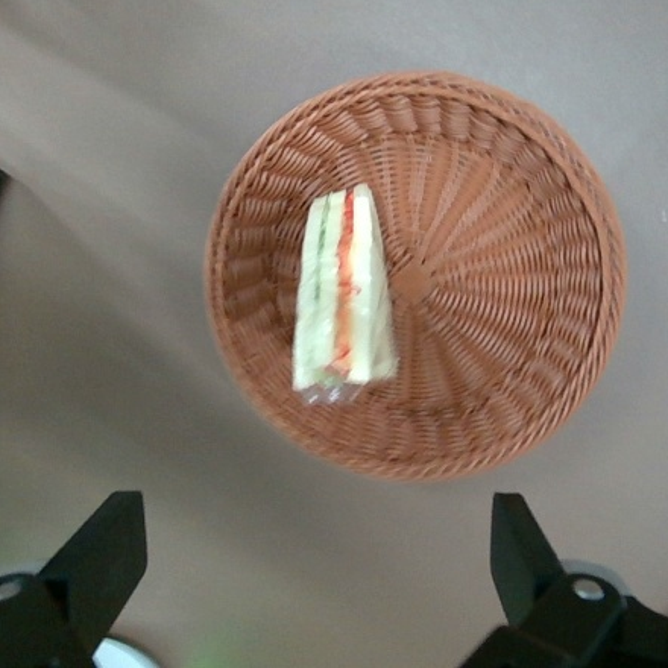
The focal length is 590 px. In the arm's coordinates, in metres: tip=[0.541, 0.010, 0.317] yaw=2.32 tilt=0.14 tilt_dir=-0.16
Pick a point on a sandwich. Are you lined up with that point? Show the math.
Sandwich: at (343, 292)
Where the gripper would land: (384, 300)
Gap right in the picture ≈ -0.025 m
Gap up in the picture ≈ 0.010 m
Picture right, in the arm's axes = (cos(yaw), sin(yaw)) = (cos(2.32), sin(2.32)) = (-0.681, 0.732)
Picture up, in the arm's axes = (-sin(yaw), cos(yaw)) = (-0.732, -0.681)
Move = gap right * picture right + gap up * picture up = -0.025 * (-0.681, 0.732) + 0.010 * (-0.732, -0.681) = (0.010, -0.025) m
New position = tip + move = (0.541, 0.010) + (0.010, -0.025) = (0.551, -0.015) m
Length of the move = sqrt(0.010^2 + (-0.025)^2) = 0.027 m
Lined up (within 0.02 m)? 0.027 >= 0.02, so no
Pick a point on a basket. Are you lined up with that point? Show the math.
Basket: at (516, 258)
Where the gripper would land: (384, 300)
Gap right in the picture ≈ 0.094 m
Gap up in the picture ≈ 0.019 m
Picture right, in the arm's axes = (cos(yaw), sin(yaw)) = (cos(2.32), sin(2.32)) = (-0.681, 0.732)
Picture up, in the arm's axes = (-sin(yaw), cos(yaw)) = (-0.732, -0.681)
Move = gap right * picture right + gap up * picture up = 0.094 * (-0.681, 0.732) + 0.019 * (-0.732, -0.681) = (-0.078, 0.056) m
New position = tip + move = (0.541, 0.010) + (-0.078, 0.056) = (0.463, 0.066) m
Length of the move = sqrt((-0.078)^2 + 0.056^2) = 0.096 m
Lined up (within 0.02 m)? 0.096 >= 0.02, so no
